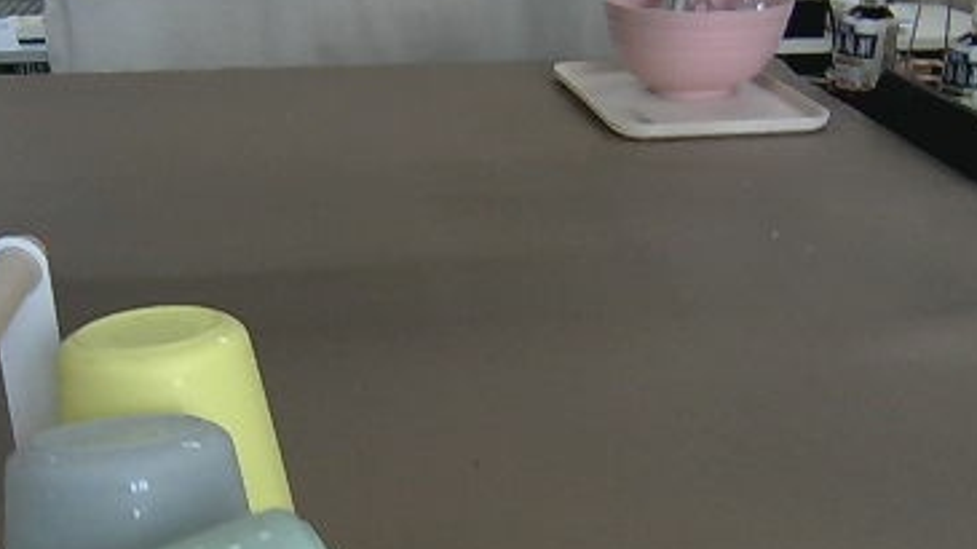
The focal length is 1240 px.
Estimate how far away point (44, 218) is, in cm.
88.0
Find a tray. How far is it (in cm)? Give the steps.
Pixel: (766, 105)
Endpoints: (580, 97), (828, 114)
Span in the image = sqrt((828 - 580)^2 + (114 - 97)^2) = 249 px
Physical span: about 21.3 cm
Distance from the camera = focal length * physical span / span in the image = 1240 * 21.3 / 249 = 106.1 cm
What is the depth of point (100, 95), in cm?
116.2
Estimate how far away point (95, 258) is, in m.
0.813
